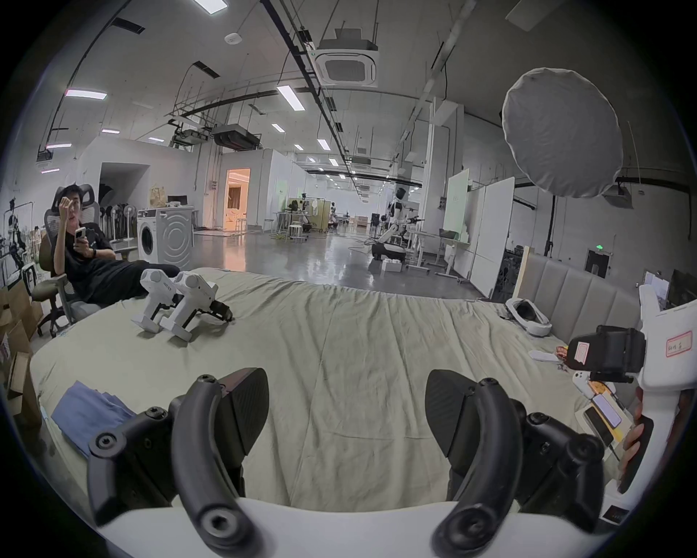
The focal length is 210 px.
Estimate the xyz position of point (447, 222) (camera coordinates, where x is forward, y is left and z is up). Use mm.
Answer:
(4007, -2117, 1238)

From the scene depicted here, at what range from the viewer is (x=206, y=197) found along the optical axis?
5576 millimetres

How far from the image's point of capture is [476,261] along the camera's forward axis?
121.58 inches

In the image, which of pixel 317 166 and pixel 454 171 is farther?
pixel 317 166

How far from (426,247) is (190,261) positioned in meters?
5.206

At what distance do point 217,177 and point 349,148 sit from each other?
4.973 meters

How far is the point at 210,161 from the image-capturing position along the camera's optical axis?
522.1 cm

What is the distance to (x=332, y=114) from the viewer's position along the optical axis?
216.02 inches

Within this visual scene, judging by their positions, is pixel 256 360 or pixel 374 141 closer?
pixel 256 360

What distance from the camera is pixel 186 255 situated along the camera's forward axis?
2057 mm

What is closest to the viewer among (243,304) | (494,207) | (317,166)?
(243,304)

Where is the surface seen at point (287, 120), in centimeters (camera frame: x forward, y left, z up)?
(536.5, 202.9, 532.0)

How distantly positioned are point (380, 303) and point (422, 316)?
0.629 feet

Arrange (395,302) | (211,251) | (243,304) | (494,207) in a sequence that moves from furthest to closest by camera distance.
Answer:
(211,251)
(494,207)
(395,302)
(243,304)

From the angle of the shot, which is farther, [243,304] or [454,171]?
[454,171]

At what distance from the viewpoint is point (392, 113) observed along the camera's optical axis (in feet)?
16.355

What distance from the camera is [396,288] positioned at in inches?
109.69

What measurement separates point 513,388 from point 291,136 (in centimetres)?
818.8

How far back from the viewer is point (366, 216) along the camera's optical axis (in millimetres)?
6682

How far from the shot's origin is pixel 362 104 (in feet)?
15.956

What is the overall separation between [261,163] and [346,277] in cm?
561.7

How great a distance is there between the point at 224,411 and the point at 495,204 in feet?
11.624

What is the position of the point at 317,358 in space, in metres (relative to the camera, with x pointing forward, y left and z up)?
(0.494, 0.077, -0.197)
